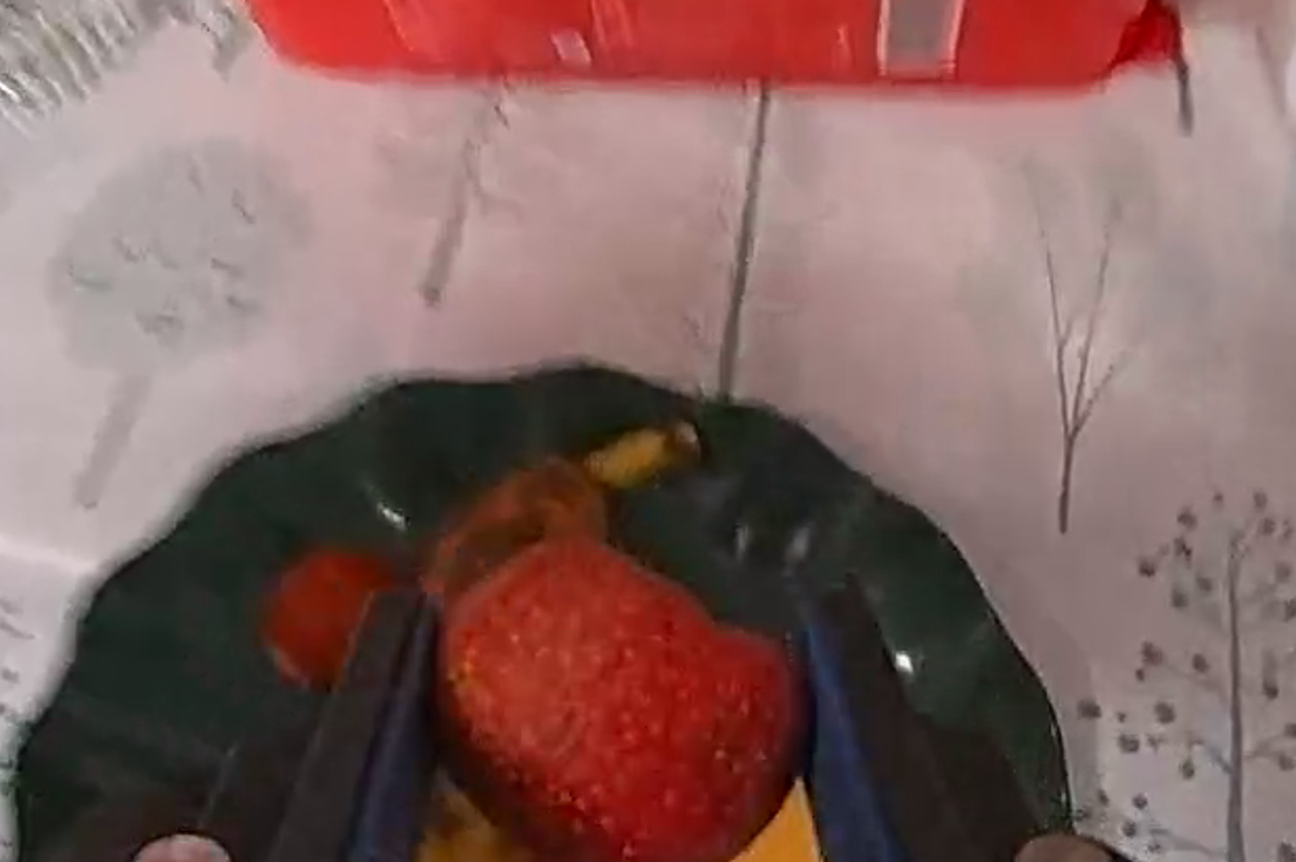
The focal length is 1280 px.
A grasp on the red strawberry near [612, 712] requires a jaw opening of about 3.5 centimeters.
